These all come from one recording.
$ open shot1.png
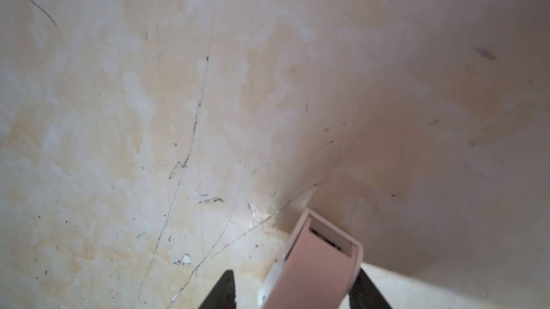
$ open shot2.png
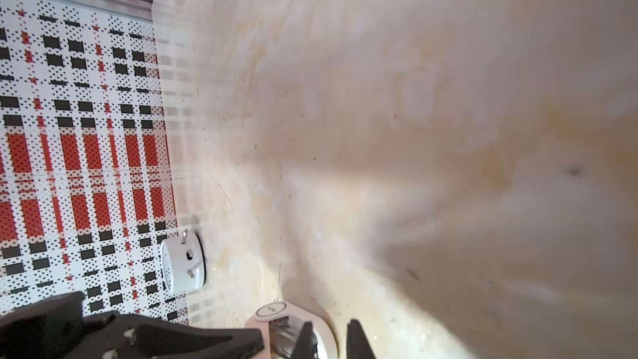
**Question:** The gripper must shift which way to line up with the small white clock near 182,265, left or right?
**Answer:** Left

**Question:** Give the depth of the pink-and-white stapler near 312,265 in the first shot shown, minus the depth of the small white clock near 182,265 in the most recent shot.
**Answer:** -0.303 metres

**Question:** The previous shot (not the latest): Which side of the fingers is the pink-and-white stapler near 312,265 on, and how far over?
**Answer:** 0.009 metres right

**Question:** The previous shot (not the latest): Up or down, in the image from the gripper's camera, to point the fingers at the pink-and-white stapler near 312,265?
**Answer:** Up

